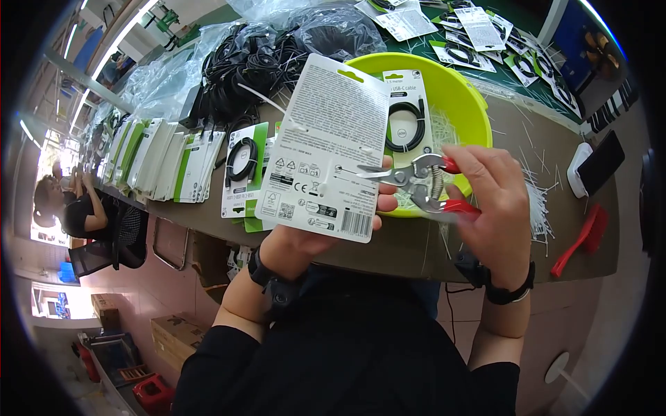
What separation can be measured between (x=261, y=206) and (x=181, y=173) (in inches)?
17.72

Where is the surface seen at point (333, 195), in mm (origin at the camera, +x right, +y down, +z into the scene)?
(2, -7, 180)

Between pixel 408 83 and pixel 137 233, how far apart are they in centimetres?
146.0

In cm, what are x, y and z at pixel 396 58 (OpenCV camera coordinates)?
(10.9, -24.6, 28.7)

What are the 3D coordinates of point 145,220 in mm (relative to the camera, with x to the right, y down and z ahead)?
(-1113, 103, 907)

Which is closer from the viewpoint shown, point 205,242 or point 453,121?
point 453,121

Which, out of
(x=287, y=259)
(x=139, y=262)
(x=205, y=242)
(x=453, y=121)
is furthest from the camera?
(x=139, y=262)

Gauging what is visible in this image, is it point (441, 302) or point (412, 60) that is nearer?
point (412, 60)

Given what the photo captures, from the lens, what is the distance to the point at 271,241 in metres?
0.217

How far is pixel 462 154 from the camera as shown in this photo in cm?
15.1

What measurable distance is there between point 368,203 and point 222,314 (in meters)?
0.272

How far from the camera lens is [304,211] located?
0.562ft

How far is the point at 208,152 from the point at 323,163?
0.401 metres

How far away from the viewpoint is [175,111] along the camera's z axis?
0.425 meters

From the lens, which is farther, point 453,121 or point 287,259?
point 453,121

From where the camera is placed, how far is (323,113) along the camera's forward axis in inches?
7.38

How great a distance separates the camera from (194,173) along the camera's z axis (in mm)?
440

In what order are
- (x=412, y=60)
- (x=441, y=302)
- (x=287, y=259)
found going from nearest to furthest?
1. (x=287, y=259)
2. (x=412, y=60)
3. (x=441, y=302)

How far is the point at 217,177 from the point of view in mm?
437

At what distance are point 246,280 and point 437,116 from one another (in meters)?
0.411

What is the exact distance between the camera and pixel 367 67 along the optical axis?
0.307 meters

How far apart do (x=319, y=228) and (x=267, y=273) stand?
0.106 m

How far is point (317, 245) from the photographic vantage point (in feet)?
0.705
